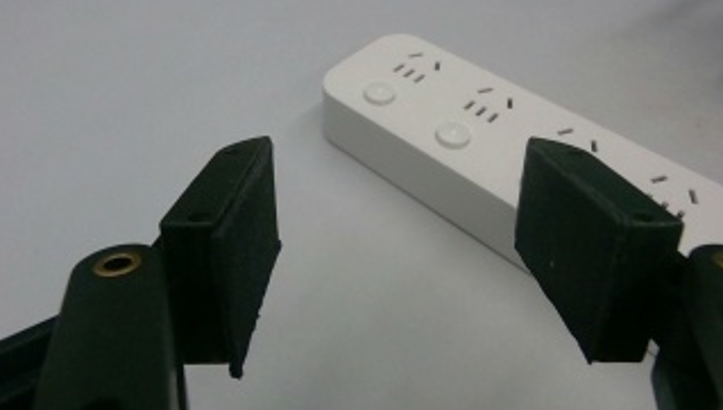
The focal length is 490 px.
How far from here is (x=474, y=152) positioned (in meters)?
0.21

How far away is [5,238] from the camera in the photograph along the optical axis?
220 millimetres

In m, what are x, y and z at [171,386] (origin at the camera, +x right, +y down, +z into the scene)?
(-0.021, 0.020, 0.054)

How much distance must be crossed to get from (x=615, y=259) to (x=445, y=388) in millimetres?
115

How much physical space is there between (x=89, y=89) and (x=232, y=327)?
0.26 meters

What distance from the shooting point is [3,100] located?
281mm

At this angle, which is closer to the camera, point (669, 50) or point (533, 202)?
point (533, 202)

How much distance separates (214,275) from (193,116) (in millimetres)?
214

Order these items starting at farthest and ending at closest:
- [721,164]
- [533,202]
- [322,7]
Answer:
[322,7]
[721,164]
[533,202]

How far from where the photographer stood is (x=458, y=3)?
0.35 meters

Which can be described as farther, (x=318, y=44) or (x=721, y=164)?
(x=318, y=44)

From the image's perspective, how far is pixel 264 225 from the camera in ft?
0.32

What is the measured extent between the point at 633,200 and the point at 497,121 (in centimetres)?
14.5

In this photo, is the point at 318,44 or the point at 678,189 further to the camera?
the point at 318,44

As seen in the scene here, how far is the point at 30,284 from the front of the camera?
0.674ft

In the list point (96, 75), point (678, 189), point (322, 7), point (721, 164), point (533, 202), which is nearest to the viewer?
point (533, 202)

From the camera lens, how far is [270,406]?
17.4 centimetres

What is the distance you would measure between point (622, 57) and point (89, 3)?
1.197 feet

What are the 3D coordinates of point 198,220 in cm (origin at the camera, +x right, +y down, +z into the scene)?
(-2.6, 0.3, 7.9)

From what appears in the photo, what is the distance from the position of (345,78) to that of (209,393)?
15.3 cm

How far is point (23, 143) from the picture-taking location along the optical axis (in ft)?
0.85

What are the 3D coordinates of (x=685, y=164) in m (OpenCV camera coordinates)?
(0.165, -0.021, 0.247)

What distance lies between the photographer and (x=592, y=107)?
275 millimetres
